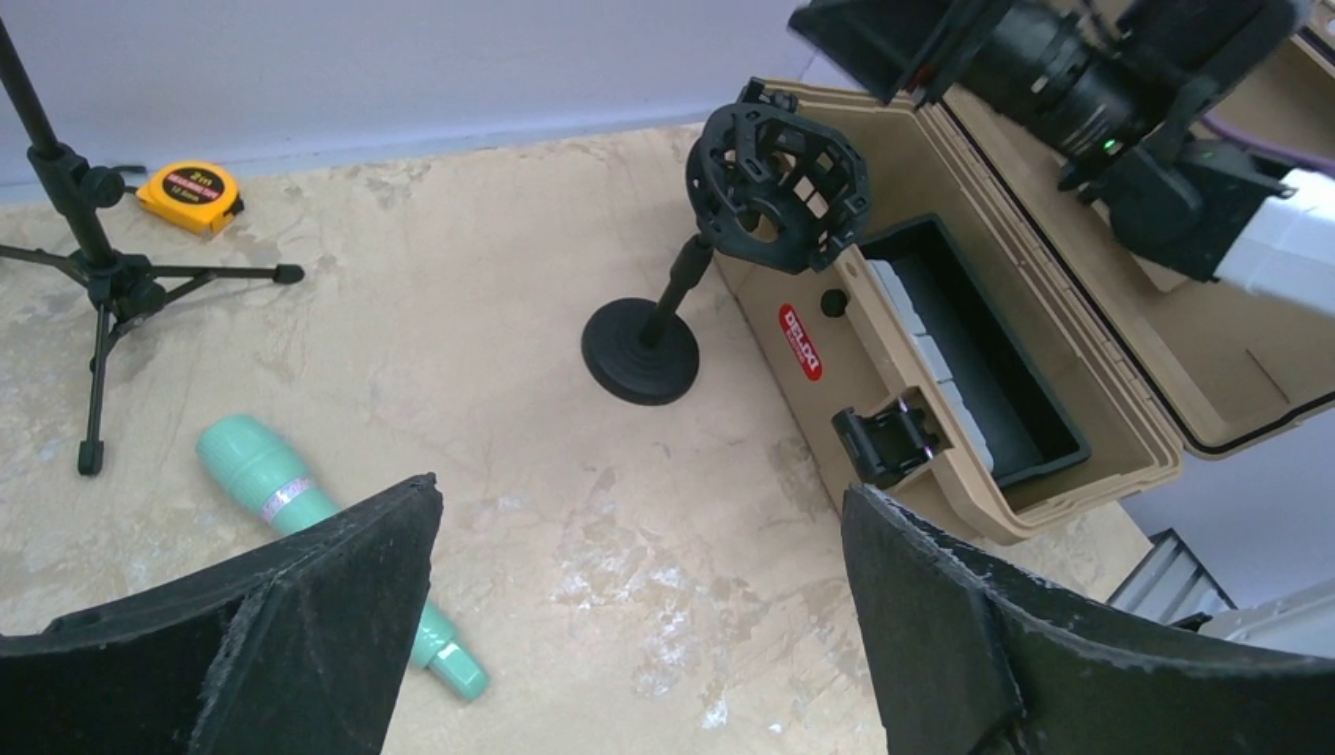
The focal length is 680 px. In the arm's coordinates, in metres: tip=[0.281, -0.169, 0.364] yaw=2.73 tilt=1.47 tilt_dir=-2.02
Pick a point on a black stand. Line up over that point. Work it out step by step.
Black stand: pixel (118, 276)
Going straight down, the gripper lands at: (471, 735)
Gap right in the picture ≈ -0.263 m
Gap up in the picture ≈ 0.231 m
Picture right, in the arm's axes = (cos(yaw), sin(yaw)) = (cos(2.73), sin(2.73)) = (-0.916, 0.400)
Picture up, in the arm's axes = (-sin(yaw), cos(yaw)) = (-0.400, -0.916)
Move = gap right × picture right + gap up × picture up = -0.263 × (-0.916, 0.400) + 0.231 × (-0.400, -0.916) = (0.149, -0.317) m
New position = tip + move = (0.281, -0.169) + (0.149, -0.317) = (0.430, -0.486) m
Length of the move = √(0.149² + (-0.317)²) = 0.350 m
Lined up to begin with (within 0.02 m)? 0.350 ≥ 0.02, so no
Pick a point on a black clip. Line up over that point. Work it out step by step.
Black clip: pixel (887, 439)
Going straight down, the gripper lands at: (471, 735)
Gap right in the picture ≈ 0.239 m
Gap up in the picture ≈ 0.179 m
Picture right, in the arm's axes = (cos(yaw), sin(yaw)) = (cos(2.73), sin(2.73)) = (-0.916, 0.400)
Picture up, in the arm's axes = (-sin(yaw), cos(yaw)) = (-0.400, -0.916)
Move = gap right × picture right + gap up × picture up = 0.239 × (-0.916, 0.400) + 0.179 × (-0.400, -0.916) = (-0.291, -0.068) m
New position = tip + move = (0.281, -0.169) + (-0.291, -0.068) = (-0.010, -0.237) m
Length of the move = √((-0.291)² + (-0.068)²) = 0.299 m
Lined up to begin with (within 0.02 m)? 0.299 ≥ 0.02, so no
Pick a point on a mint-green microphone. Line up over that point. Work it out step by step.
Mint-green microphone: pixel (257, 467)
Going straight down, the gripper lands at: (471, 735)
Gap right in the picture ≈ -0.156 m
Gap up in the picture ≈ 0.133 m
Picture right, in the arm's axes = (cos(yaw), sin(yaw)) = (cos(2.73), sin(2.73)) = (-0.916, 0.400)
Picture up, in the arm's axes = (-sin(yaw), cos(yaw)) = (-0.400, -0.916)
Move = gap right × picture right + gap up × picture up = -0.156 × (-0.916, 0.400) + 0.133 × (-0.400, -0.916) = (0.090, -0.184) m
New position = tip + move = (0.281, -0.169) + (0.090, -0.184) = (0.371, -0.353) m
Length of the move = √(0.090² + (-0.184)²) = 0.205 m
Lined up to begin with (within 0.02 m)? 0.205 ≥ 0.02, so no
